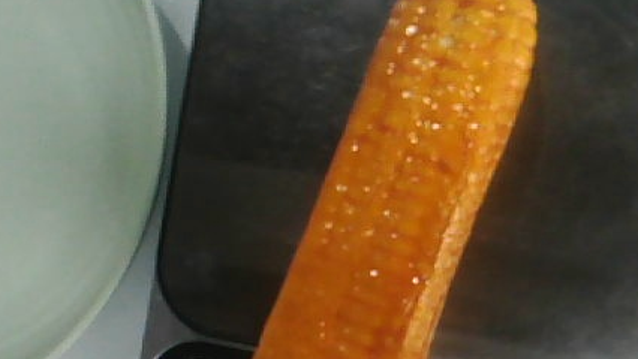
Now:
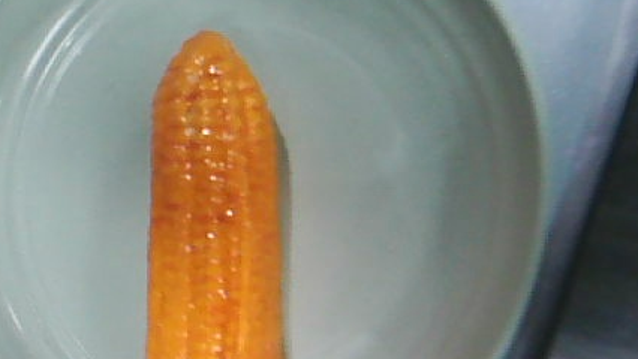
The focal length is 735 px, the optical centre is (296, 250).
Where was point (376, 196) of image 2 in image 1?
[53, 115]
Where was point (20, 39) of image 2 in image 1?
out of view
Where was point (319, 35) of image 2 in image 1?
out of view
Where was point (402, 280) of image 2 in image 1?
[80, 189]
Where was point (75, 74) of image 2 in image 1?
out of view
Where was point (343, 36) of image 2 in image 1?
out of view
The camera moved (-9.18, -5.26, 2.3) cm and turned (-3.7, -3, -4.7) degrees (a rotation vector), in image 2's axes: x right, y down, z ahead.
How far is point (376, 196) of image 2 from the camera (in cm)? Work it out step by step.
In image 1: (53, 115)
Lens distortion: small
Without the rotation = (53, 115) rotated by (3.7, 3, 4.7) degrees = (105, 50)
Disparity in x = 105 - 376 = -271 px
Pixels from centre = 105 - 296 = -191 px
Depth = (focal length * move right - pixels from centre * move ahead) / disparity = (735 * (-9.18) - (-191) * 2.3) / (-271) = (-6747.3 - (-439.3)) / (-271) = -6308 / (-271) = 23.3 cm
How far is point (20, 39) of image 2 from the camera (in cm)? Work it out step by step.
In image 1: out of view, so can't triangulate
Depth ≈ 24.9 cm
